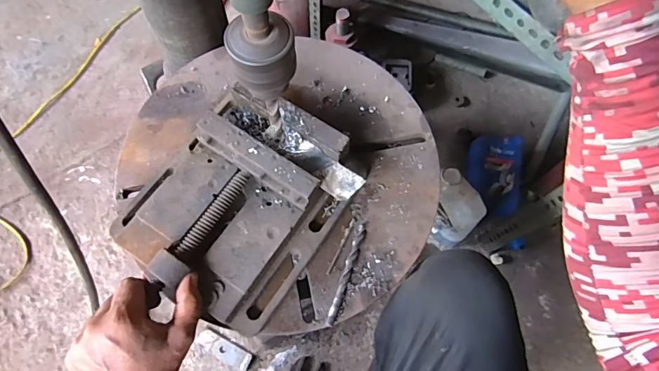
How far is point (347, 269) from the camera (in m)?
0.463
